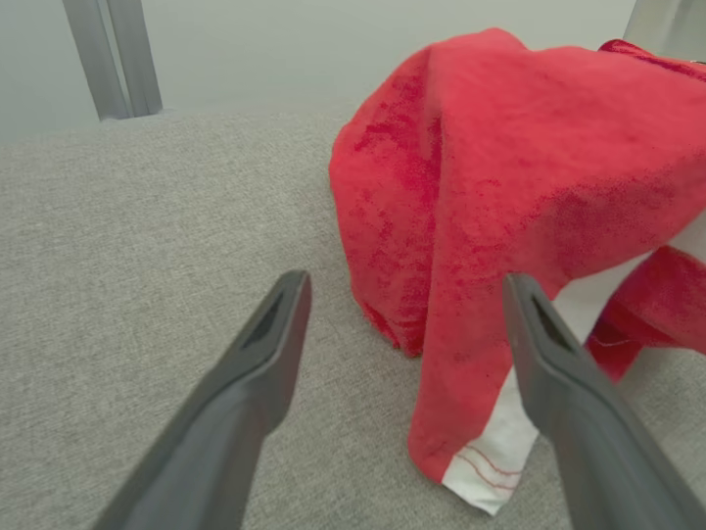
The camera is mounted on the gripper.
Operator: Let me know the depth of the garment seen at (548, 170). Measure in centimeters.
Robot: 11.0 centimeters
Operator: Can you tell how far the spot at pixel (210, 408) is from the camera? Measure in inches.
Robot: 2.9 inches
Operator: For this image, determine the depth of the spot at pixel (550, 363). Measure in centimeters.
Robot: 7.7 centimeters
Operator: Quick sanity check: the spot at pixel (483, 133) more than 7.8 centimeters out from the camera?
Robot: yes
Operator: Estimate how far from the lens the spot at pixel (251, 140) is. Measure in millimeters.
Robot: 317 millimeters
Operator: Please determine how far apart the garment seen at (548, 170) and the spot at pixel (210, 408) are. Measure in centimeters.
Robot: 8.8 centimeters
